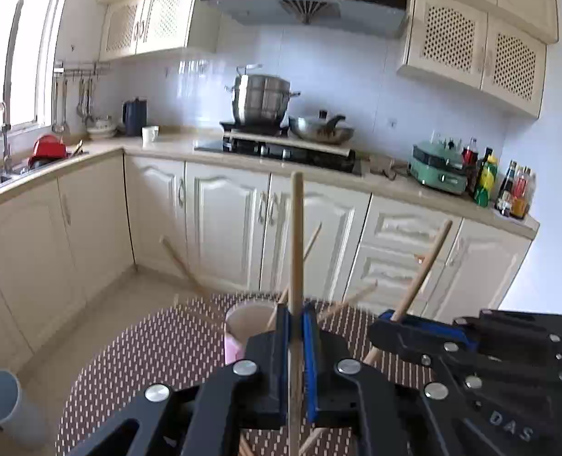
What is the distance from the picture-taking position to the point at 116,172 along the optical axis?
124.0cm

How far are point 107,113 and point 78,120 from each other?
255mm

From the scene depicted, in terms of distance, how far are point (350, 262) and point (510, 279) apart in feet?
2.739

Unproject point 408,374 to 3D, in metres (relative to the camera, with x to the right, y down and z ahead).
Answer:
(0.197, 0.225, 0.361)

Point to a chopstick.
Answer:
[295, 255]

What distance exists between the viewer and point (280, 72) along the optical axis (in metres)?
1.474

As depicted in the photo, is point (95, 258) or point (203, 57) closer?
point (95, 258)

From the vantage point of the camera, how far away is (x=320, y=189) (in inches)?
43.04

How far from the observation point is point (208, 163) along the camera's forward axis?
1.173 metres

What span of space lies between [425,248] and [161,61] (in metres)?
1.990

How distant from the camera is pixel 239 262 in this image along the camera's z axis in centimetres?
133.3

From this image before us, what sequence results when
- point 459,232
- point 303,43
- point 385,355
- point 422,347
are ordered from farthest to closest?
point 303,43 > point 459,232 > point 385,355 > point 422,347

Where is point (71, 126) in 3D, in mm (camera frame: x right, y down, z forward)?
(-1332, -661, 1346)

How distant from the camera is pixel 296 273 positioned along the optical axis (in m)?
0.135

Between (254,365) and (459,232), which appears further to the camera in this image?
(459,232)

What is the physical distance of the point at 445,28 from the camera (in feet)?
2.928

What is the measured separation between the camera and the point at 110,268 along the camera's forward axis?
132.1 cm

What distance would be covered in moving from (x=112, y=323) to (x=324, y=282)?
3.454 feet
